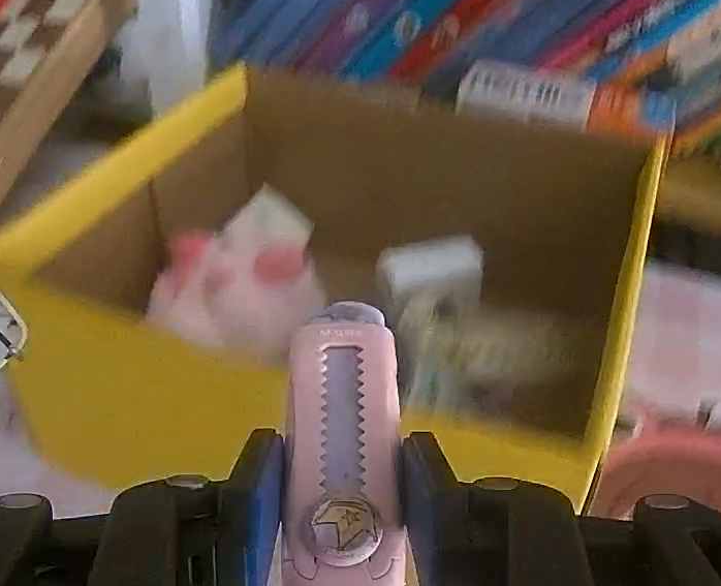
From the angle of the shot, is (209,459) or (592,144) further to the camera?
(592,144)

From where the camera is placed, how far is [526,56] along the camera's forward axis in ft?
1.71

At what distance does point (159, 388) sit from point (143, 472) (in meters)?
0.07

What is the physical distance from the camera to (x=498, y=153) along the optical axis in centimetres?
39.4

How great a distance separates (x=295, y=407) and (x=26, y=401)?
0.712ft

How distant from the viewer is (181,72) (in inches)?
21.08

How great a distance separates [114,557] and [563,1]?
1.638ft

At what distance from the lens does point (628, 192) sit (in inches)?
14.68

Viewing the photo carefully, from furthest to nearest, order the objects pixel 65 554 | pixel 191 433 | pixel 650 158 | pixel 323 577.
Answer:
pixel 650 158 > pixel 191 433 > pixel 323 577 > pixel 65 554

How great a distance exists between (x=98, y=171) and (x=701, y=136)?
1.296ft

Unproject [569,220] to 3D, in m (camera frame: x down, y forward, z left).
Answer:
(-0.038, 0.397, -0.111)

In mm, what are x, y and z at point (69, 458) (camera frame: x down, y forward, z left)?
(77, 332, 133)

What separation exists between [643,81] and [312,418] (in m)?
0.45

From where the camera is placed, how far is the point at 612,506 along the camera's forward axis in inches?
12.98

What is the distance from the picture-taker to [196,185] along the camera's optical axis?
1.358 feet

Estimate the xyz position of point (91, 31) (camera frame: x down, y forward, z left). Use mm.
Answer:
(-198, 537, 204)

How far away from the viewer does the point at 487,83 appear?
0.50 m

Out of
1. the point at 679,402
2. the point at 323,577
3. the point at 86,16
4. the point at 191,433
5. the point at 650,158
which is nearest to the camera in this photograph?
the point at 323,577

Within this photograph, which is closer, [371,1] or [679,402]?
[679,402]

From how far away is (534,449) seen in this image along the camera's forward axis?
20.8 cm

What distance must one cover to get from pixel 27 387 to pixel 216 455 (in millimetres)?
99

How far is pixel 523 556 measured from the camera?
8.1cm

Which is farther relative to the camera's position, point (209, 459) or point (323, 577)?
point (209, 459)
